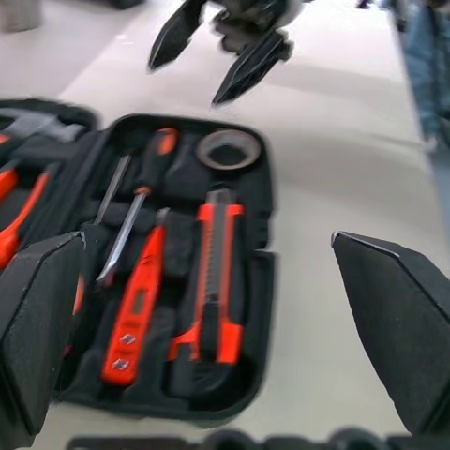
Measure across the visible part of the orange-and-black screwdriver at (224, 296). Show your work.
Actual size: about 3.4 cm
Endpoints: (188, 289), (244, 301)
Size in pixels = sqrt((244 - 188)^2 + (301 - 289)^2) = 57 px
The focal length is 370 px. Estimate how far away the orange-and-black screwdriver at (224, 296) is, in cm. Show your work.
Depth = focal length * actual size / size in pixels = 370 * 3.4 / 57 = 22.1 cm
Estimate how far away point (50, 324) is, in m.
0.077
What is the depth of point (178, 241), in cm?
24.7
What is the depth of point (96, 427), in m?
0.194
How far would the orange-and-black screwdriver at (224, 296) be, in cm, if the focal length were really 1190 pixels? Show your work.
Depth = focal length * actual size / size in pixels = 1190 * 3.4 / 57 = 71.0 cm
